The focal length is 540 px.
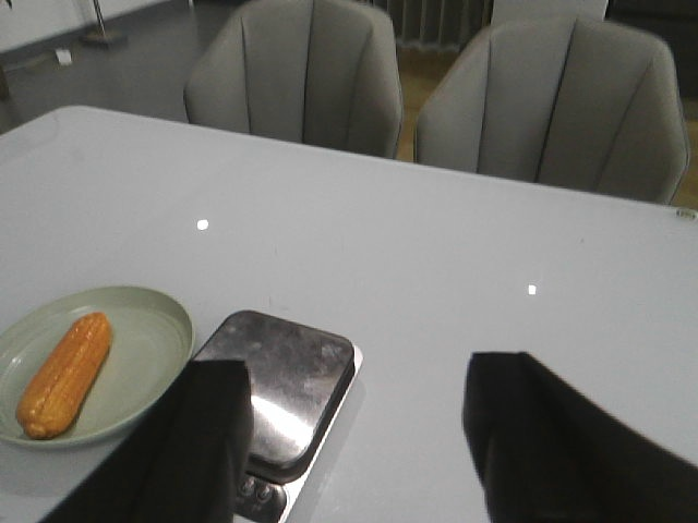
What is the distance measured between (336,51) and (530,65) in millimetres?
399

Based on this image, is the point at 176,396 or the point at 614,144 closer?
the point at 176,396

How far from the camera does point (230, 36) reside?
1179mm

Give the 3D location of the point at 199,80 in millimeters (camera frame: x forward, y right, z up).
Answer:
(1167, -317, 365)

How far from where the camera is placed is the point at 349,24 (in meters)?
1.132

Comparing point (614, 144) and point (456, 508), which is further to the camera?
point (614, 144)

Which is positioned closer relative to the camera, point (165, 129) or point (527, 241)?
point (527, 241)

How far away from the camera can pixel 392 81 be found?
1080mm

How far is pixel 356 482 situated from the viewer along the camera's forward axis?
17.05 inches

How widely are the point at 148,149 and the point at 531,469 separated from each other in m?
0.952

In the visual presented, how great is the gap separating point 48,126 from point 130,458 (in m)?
1.098

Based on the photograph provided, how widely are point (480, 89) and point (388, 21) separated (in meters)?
0.249

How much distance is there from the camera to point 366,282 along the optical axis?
0.642 meters

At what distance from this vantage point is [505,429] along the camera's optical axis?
0.094m

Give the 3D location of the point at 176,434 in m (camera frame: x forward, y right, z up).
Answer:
(0.090, -0.028, -0.031)

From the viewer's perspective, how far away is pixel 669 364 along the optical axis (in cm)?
54.1

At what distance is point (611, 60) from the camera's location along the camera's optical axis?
98.9 centimetres
